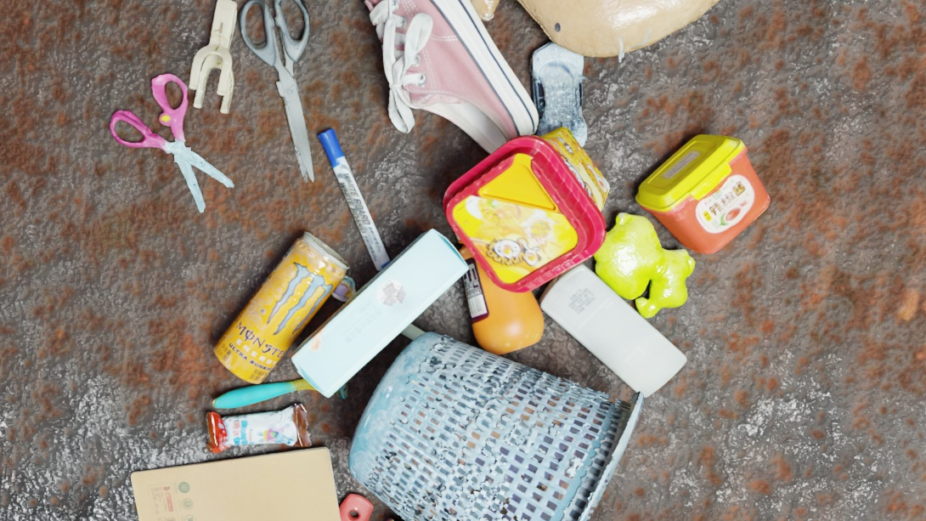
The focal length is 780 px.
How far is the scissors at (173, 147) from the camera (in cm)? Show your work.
Opposite edges: (116, 111), (204, 211)
Actual size parallel to the image plane ≈ 12.8 cm
Size in the image = √((204 - 116)² + (211 - 111)²) = 133 px
Depth = focal length · actual size / size in the image = 780 · 12.8 / 133 = 75.1 cm
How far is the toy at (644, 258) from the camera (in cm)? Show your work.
Opposite edges: (605, 235), (686, 301)
Actual size parallel to the image plane ≈ 9.9 cm
Size in the image = √((686 - 605)² + (301 - 235)²) = 104 px
Depth = focal length · actual size / size in the image = 780 · 9.9 / 104 = 74.2 cm
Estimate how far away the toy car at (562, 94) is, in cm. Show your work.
Opposite edges: (546, 43), (583, 146)
Actual size parallel to the image plane ≈ 10.2 cm
Size in the image = √((583 - 546)² + (146 - 43)²) = 109 px
Depth = focal length · actual size / size in the image = 780 · 10.2 / 109 = 73.0 cm
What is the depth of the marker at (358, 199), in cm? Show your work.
Opposite edges: (325, 130), (384, 266)
Actual size parallel to the image plane ≈ 14.2 cm
Size in the image = √((384 - 325)² + (266 - 130)²) = 148 px
Depth = focal length · actual size / size in the image = 780 · 14.2 / 148 = 74.8 cm
